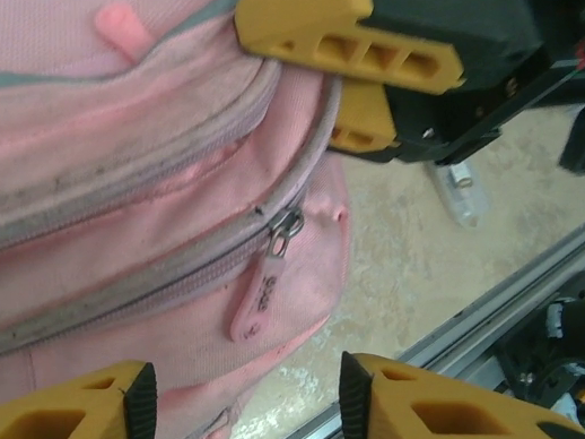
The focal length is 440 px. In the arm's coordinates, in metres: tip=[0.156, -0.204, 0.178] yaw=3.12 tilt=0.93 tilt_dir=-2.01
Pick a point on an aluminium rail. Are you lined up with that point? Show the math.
Aluminium rail: at (470, 320)
Spot straight below the gripper: (97, 385)
Offset right in the image ≈ 0.309 m
Offset up in the image ≈ 0.055 m
Image right, in the arm's axes = (cos(yaw), sin(yaw)) = (cos(3.12), sin(3.12)) = (-1.000, 0.022)
Image up, in the arm's axes = (-sin(yaw), cos(yaw)) = (-0.022, -1.000)
Move = offset right × image right + offset up × image up = 0.309 × (-1.000, 0.022) + 0.055 × (-0.022, -1.000) = (-0.310, -0.048) m
New position = tip + move = (0.156, -0.204) + (-0.310, -0.048) = (-0.154, -0.252) m
Length of the move = √((-0.310)² + (-0.048)²) = 0.314 m
Lined up (within 0.02 m)? 0.314 ≥ 0.02, so no
